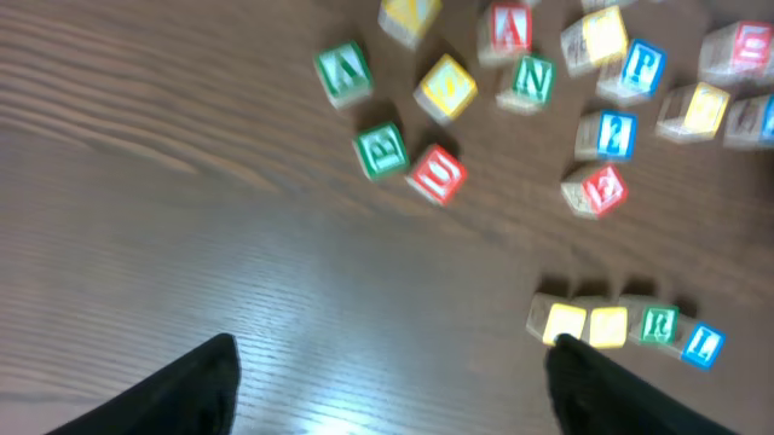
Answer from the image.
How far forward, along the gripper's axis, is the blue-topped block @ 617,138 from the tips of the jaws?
220 millimetres
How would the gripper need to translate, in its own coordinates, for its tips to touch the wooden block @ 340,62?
left: 33 millimetres; up: 50 millimetres; forward: 213 millimetres
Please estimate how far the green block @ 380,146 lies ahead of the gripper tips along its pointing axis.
196 millimetres
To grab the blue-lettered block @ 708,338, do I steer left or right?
right
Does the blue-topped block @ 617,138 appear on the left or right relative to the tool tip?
right
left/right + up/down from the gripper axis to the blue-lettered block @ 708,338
right: 260 millimetres; down: 156 millimetres
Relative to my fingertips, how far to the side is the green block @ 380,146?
left: 6 millimetres
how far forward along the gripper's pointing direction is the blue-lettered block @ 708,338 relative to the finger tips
172 millimetres
